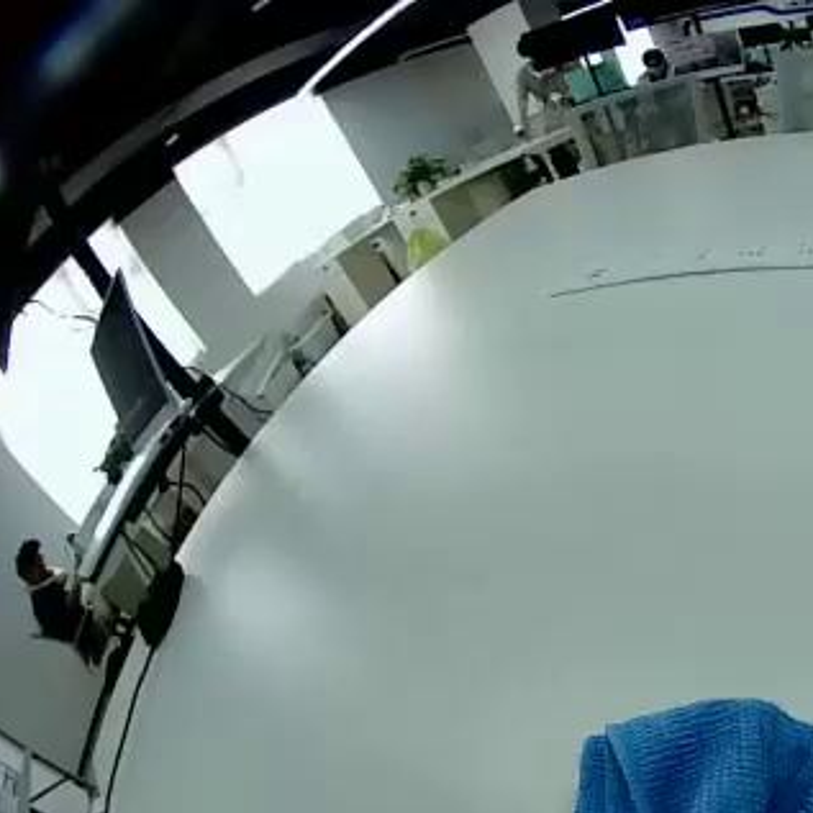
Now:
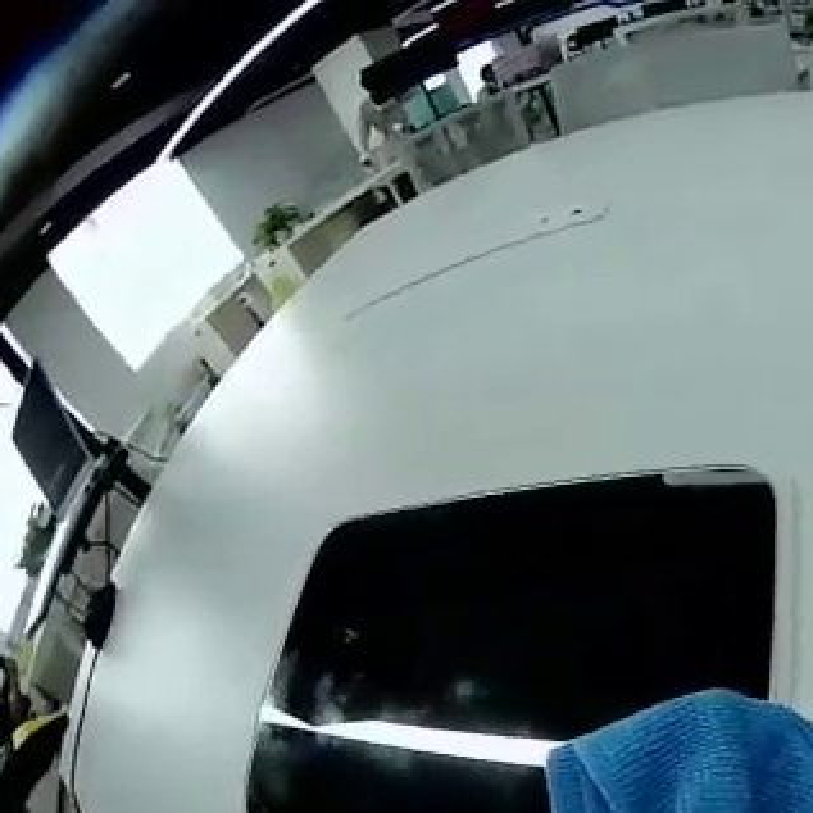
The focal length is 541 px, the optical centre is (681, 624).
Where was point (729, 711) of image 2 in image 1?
moved
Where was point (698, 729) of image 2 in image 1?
moved
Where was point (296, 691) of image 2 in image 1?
out of view
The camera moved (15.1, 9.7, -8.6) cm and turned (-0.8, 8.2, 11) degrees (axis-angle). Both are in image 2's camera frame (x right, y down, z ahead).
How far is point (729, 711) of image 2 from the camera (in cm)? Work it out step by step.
In image 1: it moved, so can't triangulate
Depth by eye ≈ 10.9 cm
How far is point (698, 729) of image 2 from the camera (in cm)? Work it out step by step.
In image 1: it moved, so can't triangulate
Depth by eye ≈ 10.7 cm
